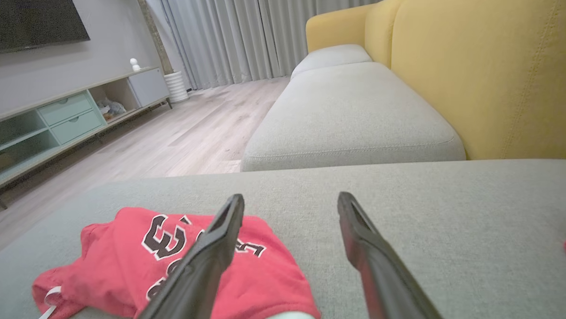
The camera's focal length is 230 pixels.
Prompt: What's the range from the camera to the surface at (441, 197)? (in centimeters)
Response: Close to 29.0 cm.

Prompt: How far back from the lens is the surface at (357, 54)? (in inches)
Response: Maybe 70.2 in.

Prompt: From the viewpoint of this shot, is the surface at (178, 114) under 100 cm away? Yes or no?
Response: no

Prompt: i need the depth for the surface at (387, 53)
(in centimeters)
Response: 145.2 cm, roughly.

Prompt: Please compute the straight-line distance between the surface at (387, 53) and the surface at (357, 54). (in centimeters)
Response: About 36.7 cm, straight-line.

